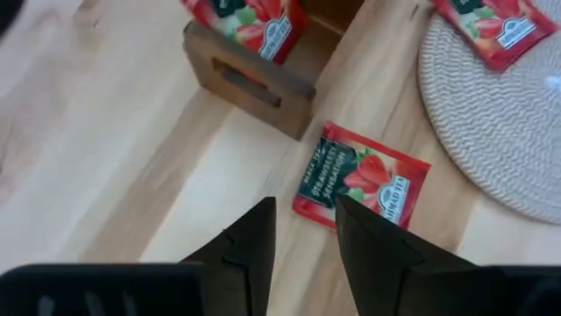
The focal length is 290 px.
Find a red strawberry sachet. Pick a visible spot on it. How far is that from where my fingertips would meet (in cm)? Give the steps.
Where the fingertips would meet: at (308, 210), depth ≈ 11.0 cm
Red strawberry sachet: at (359, 169), depth ≈ 18.4 cm
Ahead = object depth - fingertip depth = 18.4 - 11.0 = 7.4 cm
Right of the fingertips ≈ 4.0 cm
Down from the fingertips ≈ -1.3 cm
Distance = sqrt(ahead^2 + right^2 + down^2) = sqrt(7.4^2 + 4.0^2 + (-1.3)^2) = 8.5 cm
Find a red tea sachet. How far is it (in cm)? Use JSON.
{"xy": [503, 25], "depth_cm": 20.3}
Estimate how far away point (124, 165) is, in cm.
17.9
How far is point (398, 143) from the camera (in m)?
0.20
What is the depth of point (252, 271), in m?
0.06
